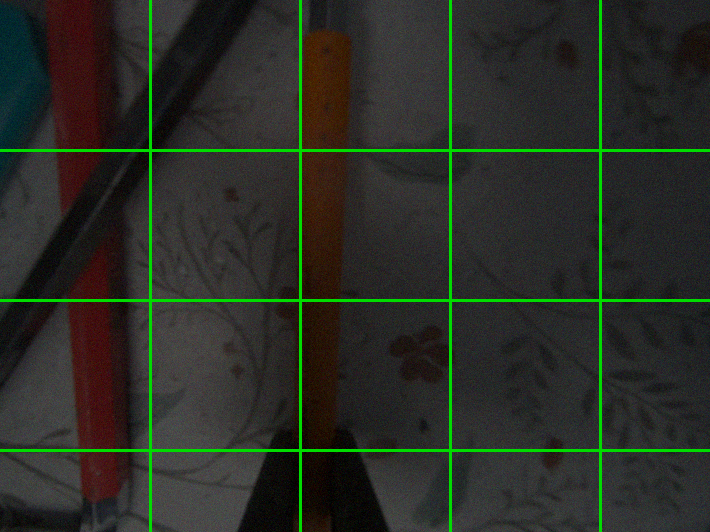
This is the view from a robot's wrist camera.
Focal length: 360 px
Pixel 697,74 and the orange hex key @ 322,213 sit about 9.4 cm from each other.
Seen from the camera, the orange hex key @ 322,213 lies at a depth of 7.5 cm.
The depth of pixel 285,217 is 8.9 cm.
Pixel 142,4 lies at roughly 7.5 cm from the camera.
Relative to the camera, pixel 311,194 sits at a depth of 7.5 cm.
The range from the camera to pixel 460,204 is 9.3 cm.
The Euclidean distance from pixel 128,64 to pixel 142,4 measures 1.3 cm.
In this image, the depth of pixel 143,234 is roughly 8.7 cm.
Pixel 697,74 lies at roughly 9.1 cm from the camera.
